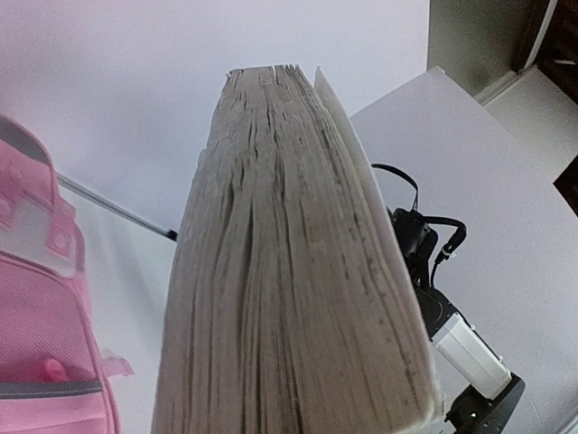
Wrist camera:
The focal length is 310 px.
The picture puts the spot at pixel [334, 288] at a depth of 7 cm.
The camera's distance to the spot at pixel [498, 334] is greater than its distance to the spot at pixel [32, 320] by 42 cm.
Measured from the camera, the closer of the spot at pixel [448, 184] and the spot at pixel [344, 291] is the spot at pixel [344, 291].
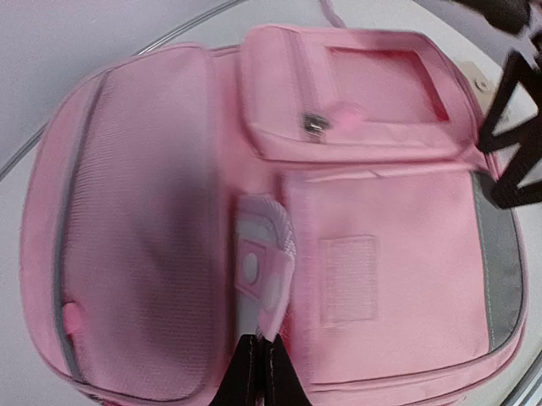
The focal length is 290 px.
The picture puts the spot at pixel [170, 20] at a depth of 43 cm.
The camera's distance to the spot at pixel [466, 140] is greater than its distance to the spot at pixel [500, 232] by 3 cm.
Measured from the camera, the closer of the spot at pixel [424, 346] and the spot at pixel [167, 57] is the spot at pixel [424, 346].
